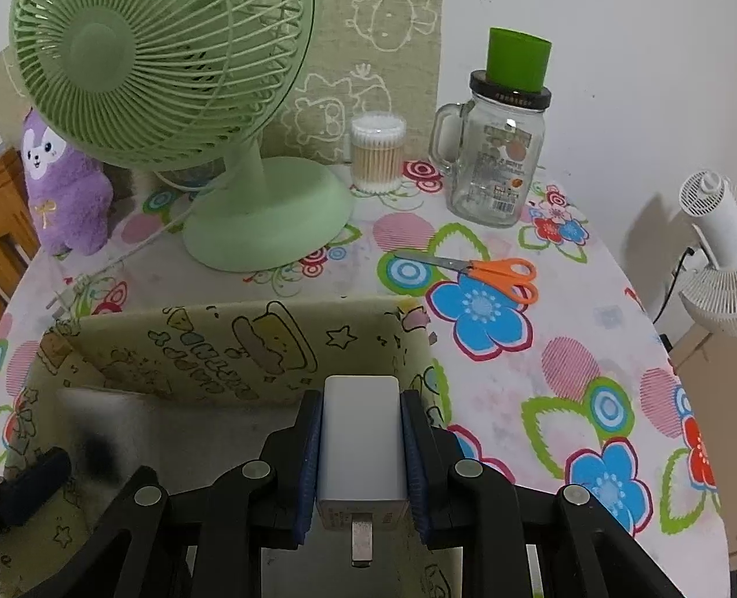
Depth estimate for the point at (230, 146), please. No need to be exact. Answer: 20 cm
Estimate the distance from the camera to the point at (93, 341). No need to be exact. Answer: 15 cm
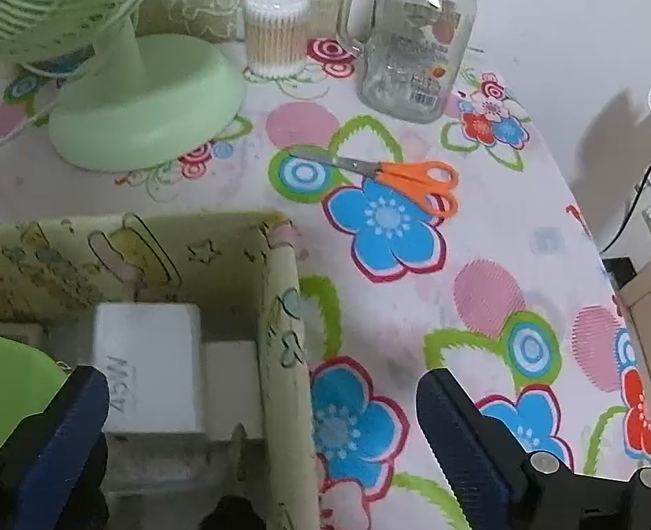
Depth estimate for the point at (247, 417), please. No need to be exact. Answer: 17 cm
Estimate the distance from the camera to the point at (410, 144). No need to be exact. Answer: 33 cm
